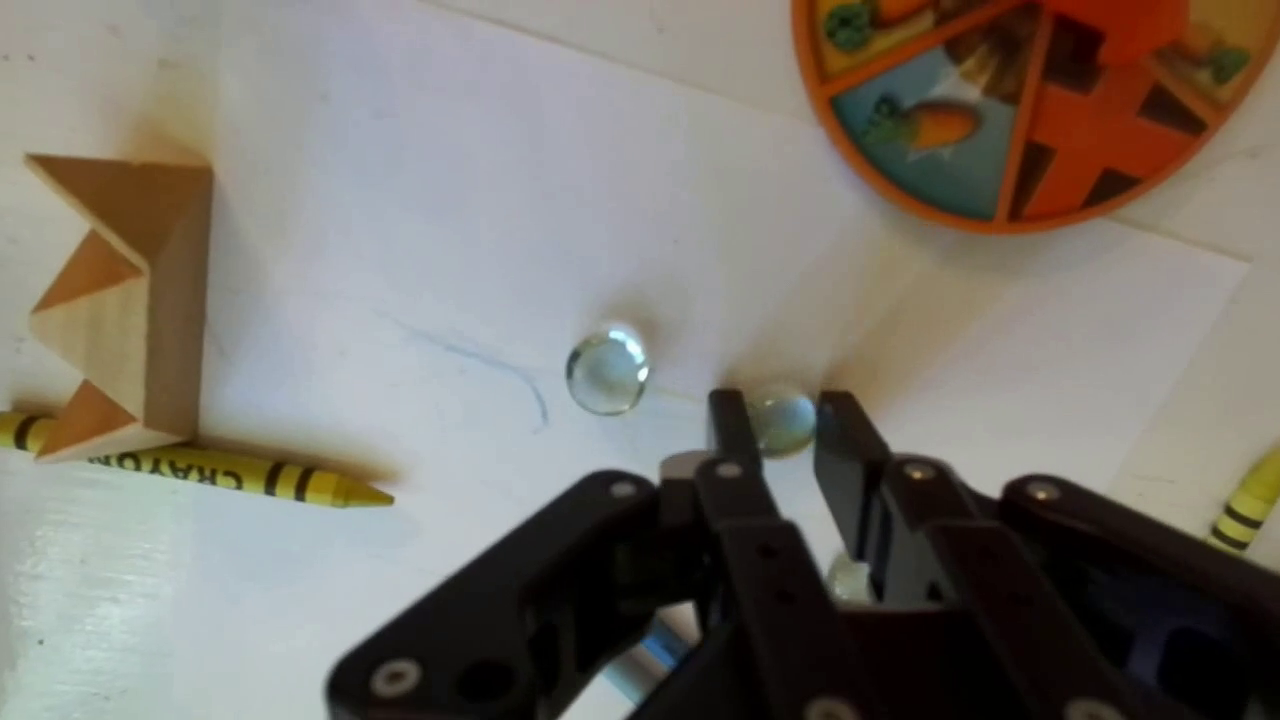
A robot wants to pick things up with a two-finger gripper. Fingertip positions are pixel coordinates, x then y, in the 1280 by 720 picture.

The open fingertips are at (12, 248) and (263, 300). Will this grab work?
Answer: Yes

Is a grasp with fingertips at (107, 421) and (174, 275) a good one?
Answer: No

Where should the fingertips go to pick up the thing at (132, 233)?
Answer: [[127, 112], [156, 496]]

